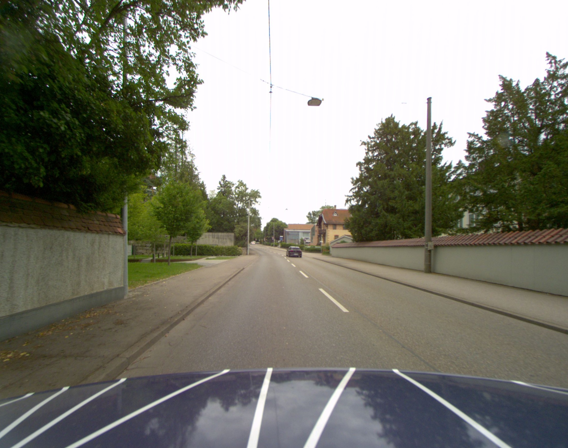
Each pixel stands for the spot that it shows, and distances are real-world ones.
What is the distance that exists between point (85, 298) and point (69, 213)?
1.91 metres

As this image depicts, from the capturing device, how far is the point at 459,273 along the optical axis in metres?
11.2

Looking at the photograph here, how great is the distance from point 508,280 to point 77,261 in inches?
507

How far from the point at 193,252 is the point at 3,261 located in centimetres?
3088

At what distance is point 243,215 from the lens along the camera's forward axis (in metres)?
61.5

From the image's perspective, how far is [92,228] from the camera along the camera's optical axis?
5.13 m

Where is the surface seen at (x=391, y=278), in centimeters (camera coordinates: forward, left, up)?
(1229, -530, -276)

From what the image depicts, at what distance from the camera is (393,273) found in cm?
1450

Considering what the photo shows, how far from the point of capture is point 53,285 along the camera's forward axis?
13.3ft

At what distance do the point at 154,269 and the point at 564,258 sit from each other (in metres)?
17.2

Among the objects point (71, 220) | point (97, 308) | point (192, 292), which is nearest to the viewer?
point (71, 220)

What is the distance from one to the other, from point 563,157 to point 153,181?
45.5 feet

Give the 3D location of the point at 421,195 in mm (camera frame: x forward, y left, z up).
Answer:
(22256, -11820, 2390)

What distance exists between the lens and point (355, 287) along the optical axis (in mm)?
9615

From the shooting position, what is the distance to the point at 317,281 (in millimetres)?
11180

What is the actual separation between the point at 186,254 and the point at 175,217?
60.7 feet

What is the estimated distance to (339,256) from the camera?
30585 mm

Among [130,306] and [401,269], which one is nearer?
[130,306]

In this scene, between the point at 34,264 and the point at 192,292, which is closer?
the point at 34,264

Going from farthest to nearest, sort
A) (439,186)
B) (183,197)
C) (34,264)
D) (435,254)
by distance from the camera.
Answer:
(439,186) → (183,197) → (435,254) → (34,264)

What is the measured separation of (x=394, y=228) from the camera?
64.3 ft

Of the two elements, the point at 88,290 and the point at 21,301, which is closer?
the point at 21,301

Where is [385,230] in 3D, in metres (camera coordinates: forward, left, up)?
(25.32, -10.14, -0.74)
